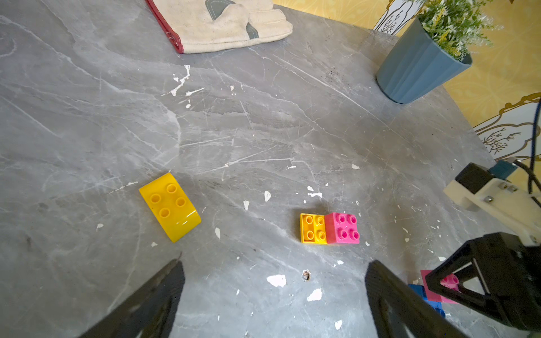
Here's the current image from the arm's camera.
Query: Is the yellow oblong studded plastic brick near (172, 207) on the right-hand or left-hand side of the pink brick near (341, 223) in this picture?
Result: Left.
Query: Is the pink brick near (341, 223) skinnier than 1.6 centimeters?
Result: No.
